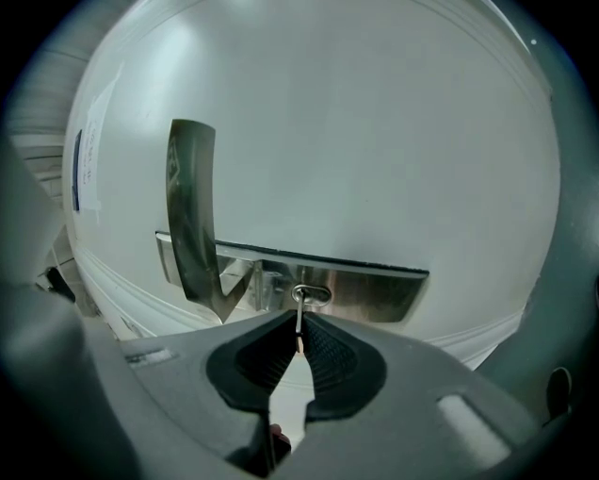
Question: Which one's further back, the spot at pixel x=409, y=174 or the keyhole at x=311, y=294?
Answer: The keyhole at x=311, y=294.

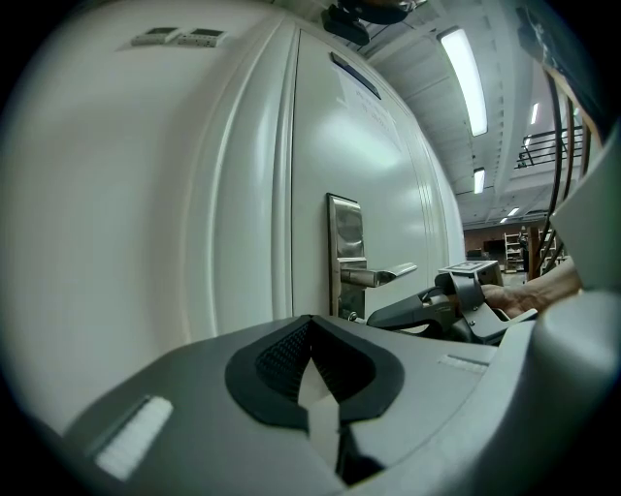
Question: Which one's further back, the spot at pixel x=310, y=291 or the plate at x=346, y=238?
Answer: The plate at x=346, y=238.

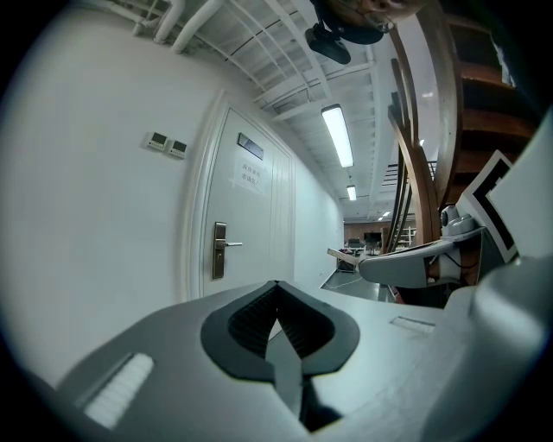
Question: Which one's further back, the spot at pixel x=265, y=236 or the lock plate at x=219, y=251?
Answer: The spot at pixel x=265, y=236.

